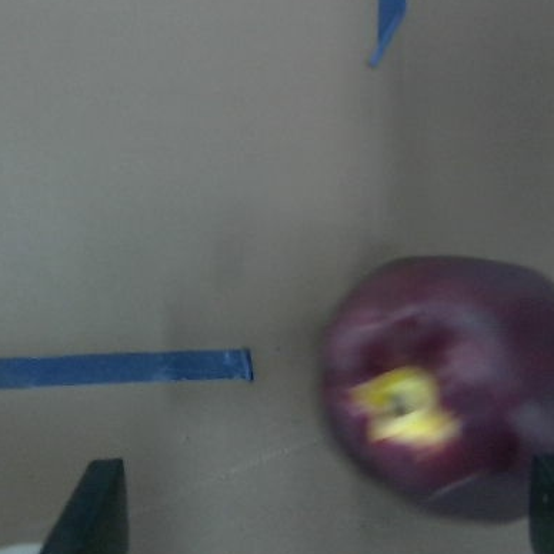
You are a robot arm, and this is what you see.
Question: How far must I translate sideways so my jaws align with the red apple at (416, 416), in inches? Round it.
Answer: right by 1 in

